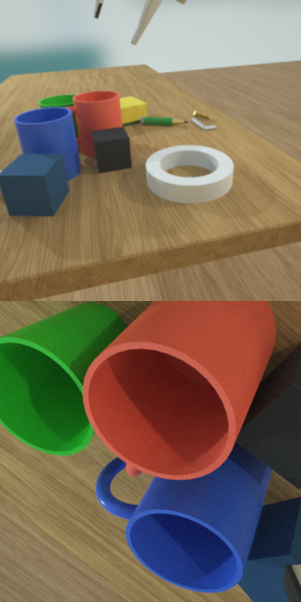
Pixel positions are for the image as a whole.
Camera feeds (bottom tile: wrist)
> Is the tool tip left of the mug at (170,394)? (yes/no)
Yes.
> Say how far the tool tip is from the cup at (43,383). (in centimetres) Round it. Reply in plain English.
The gap from the gripper tips to the cup at (43,383) is around 20 centimetres.
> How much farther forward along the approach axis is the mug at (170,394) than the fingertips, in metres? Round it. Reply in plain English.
Projected onto the approach axis, the distance from the fingertips to the mug at (170,394) comes to 0.17 metres.
